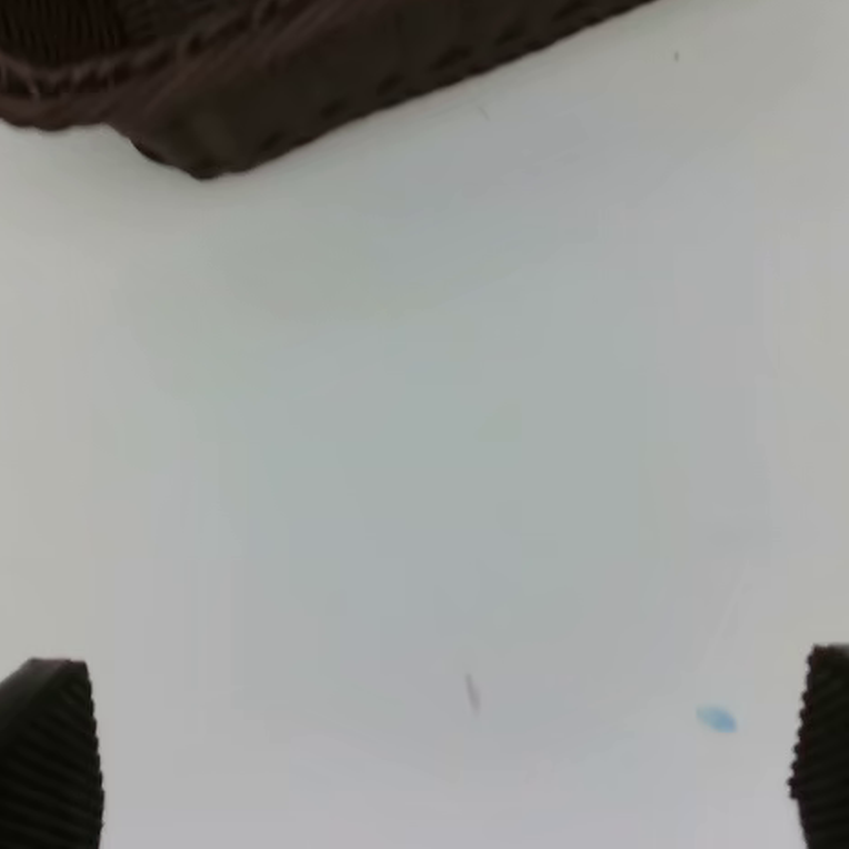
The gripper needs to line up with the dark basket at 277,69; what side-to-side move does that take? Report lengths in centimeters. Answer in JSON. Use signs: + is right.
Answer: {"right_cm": -4.0}
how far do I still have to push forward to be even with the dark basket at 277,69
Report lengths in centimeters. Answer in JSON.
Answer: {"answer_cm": 21.1}
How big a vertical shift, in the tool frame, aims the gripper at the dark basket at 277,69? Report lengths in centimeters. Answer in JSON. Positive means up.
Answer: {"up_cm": 4.6}
